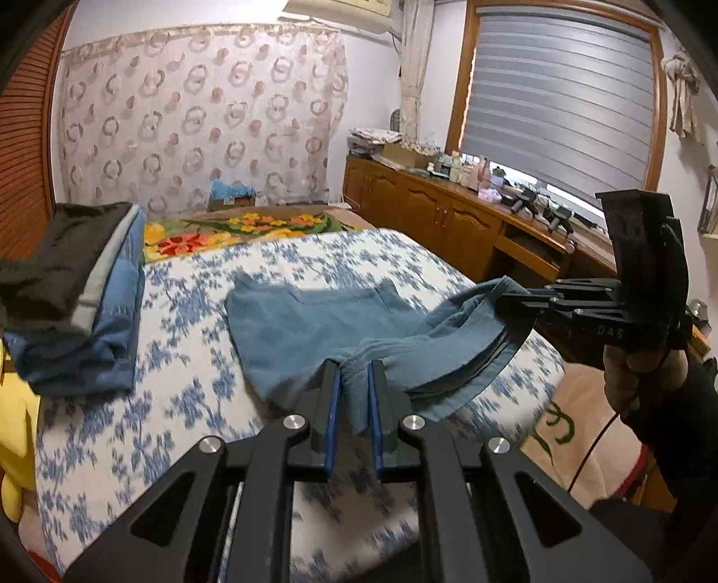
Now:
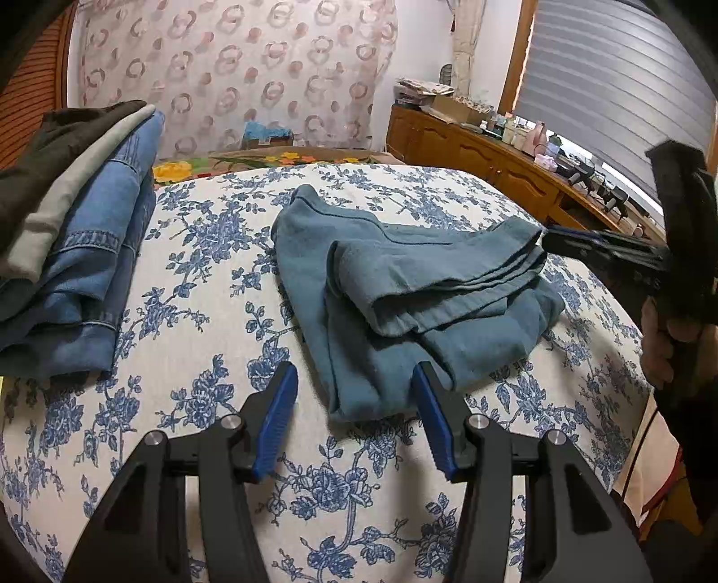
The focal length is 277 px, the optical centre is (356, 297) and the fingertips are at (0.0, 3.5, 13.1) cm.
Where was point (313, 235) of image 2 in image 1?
[248, 305]
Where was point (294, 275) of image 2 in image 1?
[238, 330]
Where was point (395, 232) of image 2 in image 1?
[308, 295]
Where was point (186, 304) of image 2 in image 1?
[176, 350]
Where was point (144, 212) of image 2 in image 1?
[140, 288]
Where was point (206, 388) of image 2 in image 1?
[190, 396]
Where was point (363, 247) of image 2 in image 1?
[279, 310]
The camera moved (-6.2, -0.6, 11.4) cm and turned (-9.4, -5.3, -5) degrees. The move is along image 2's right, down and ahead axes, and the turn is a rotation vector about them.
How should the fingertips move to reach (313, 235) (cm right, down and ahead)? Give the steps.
Same point in image 1: (248, 305)
Lens distortion: too large to triangulate
Estimated depth ~ 17.9 cm
Right of the camera ~ -2.9 cm
Down from the camera ~ -4.1 cm
From the fingertips = (right, down, depth) - fingertips = (-2.9, -4.1, 17.9) - (0.0, 3.5, 13.1) = (-2.9, -7.6, 4.8) cm
Between the fingers? no
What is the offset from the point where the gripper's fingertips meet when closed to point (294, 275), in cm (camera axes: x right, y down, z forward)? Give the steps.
Same point in image 1: (238, 330)
Lens distortion: too large to triangulate
Estimated depth ~ 16.6 cm
Right of the camera = (x - centre x) * depth / focal length = (294 - 356) * 16.6 / 277 = -3.7 cm
Down from the camera = (y - centre y) * depth / focal length = (275 - 297) * 16.6 / 277 = -1.3 cm
From the fingertips = (right, down, depth) - fingertips = (-3.7, -1.3, 16.6) - (0.0, 3.5, 13.1) = (-3.7, -4.8, 3.5) cm
Between the fingers? no
